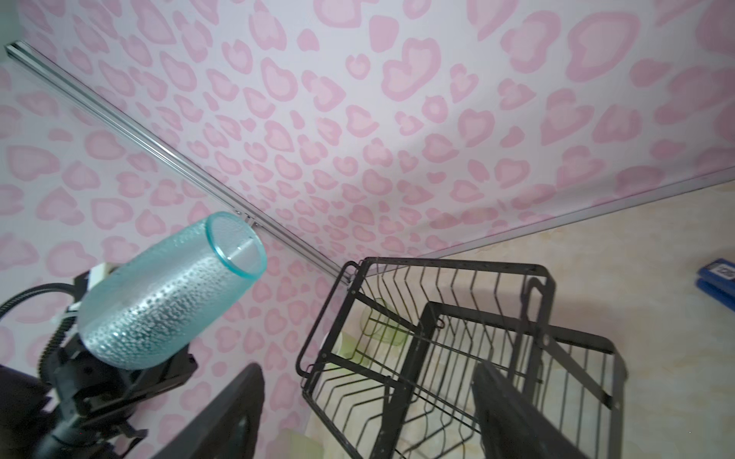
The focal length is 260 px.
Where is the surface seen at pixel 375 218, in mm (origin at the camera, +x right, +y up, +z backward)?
(26, 31, -676)

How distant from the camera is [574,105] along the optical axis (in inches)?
14.32

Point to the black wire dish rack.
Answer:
(449, 264)

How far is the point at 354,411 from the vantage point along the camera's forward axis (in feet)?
1.943

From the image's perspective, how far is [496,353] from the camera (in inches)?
17.11

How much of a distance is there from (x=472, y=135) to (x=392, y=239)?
34.9 cm

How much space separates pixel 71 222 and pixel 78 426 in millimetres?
545

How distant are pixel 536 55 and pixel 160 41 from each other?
62.7 cm

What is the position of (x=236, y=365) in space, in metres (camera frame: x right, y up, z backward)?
(-0.343, -0.336, -0.684)

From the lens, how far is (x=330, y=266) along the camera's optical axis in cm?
92.0

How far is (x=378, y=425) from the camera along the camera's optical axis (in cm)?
52.5

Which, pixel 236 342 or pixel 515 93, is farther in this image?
pixel 236 342

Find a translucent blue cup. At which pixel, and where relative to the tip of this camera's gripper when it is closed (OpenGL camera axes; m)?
(167, 293), offset (-0.137, 0.010, -0.084)

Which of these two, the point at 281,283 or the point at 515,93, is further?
the point at 281,283

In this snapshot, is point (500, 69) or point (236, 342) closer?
point (500, 69)

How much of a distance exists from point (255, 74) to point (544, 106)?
0.483m

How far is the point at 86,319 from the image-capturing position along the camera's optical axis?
0.183 m

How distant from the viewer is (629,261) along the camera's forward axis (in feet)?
1.226

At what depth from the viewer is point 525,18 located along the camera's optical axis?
31.2 cm
